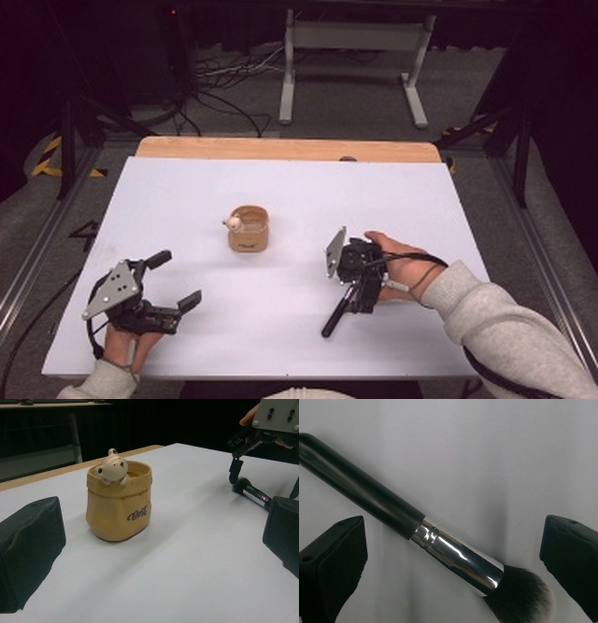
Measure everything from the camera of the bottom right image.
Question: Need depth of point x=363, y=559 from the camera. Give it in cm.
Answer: 8.7cm

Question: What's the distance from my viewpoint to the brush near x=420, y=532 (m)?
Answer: 0.107m

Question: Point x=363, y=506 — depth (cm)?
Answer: 10.7cm

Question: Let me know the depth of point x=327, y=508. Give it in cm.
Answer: 11.6cm

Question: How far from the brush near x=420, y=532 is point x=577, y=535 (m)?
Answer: 0.069m

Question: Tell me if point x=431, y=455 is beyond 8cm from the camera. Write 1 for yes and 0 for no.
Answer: 1

